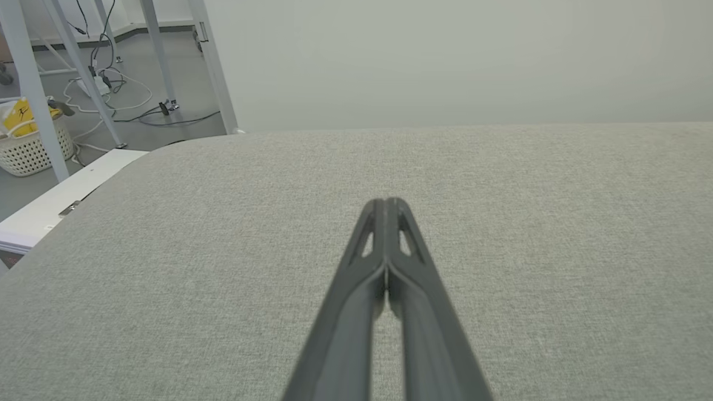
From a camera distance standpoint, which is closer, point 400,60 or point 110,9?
point 400,60

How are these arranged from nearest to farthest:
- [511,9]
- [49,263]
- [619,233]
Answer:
[619,233], [49,263], [511,9]

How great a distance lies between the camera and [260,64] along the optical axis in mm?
669

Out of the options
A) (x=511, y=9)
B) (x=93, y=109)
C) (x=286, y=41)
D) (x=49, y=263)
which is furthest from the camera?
(x=93, y=109)

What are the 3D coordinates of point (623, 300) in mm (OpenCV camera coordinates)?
(174, 66, 226)

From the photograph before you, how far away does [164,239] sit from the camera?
12.52 inches

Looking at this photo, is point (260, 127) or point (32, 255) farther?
point (260, 127)

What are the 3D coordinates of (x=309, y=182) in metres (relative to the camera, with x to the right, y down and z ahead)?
(-0.046, -0.018, 0.359)

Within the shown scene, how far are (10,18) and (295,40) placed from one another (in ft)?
2.340

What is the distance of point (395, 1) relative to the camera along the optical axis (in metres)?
0.569

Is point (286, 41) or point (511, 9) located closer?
point (511, 9)

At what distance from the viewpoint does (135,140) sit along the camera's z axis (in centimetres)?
136.4

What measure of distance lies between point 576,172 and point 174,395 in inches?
14.59

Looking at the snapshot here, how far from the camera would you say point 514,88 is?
634 millimetres

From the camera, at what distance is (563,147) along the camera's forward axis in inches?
15.22

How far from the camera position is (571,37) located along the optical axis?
568 millimetres

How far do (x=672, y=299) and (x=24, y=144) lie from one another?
164.5 centimetres

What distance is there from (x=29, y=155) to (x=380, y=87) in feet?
4.188

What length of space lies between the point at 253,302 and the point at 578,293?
0.220 m

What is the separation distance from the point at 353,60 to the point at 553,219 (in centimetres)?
47.4

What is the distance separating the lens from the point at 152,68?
203.8cm

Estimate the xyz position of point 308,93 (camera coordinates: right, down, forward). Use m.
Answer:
(-0.092, -0.209, 0.693)

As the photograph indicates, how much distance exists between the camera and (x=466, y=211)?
0.305m
